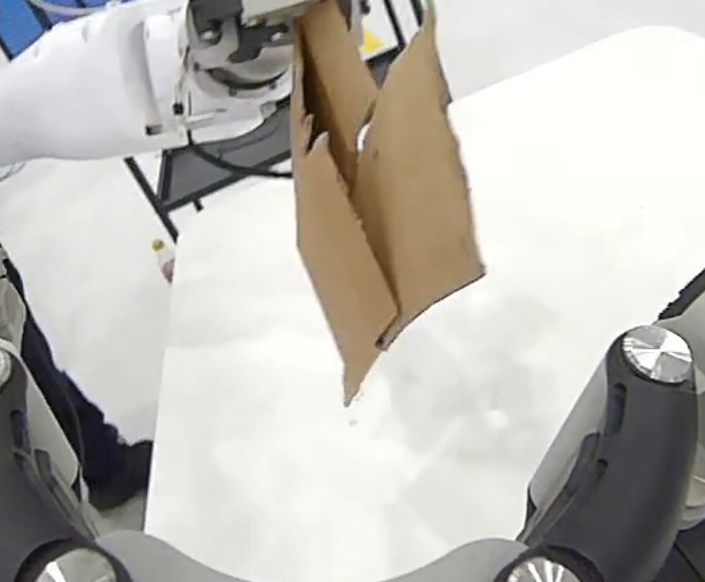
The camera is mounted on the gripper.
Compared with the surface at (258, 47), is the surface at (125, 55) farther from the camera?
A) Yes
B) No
A
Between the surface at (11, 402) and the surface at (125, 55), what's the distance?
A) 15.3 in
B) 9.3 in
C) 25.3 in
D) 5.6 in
A
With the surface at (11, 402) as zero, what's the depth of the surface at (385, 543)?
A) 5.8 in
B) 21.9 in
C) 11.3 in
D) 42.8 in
C
